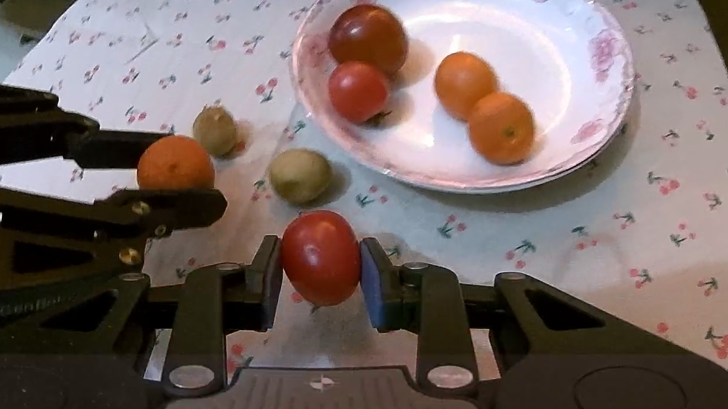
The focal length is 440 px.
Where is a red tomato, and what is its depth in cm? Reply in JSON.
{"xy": [321, 257], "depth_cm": 13.6}
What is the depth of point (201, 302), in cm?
8.1
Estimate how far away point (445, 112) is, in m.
0.222
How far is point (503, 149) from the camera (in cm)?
18.0
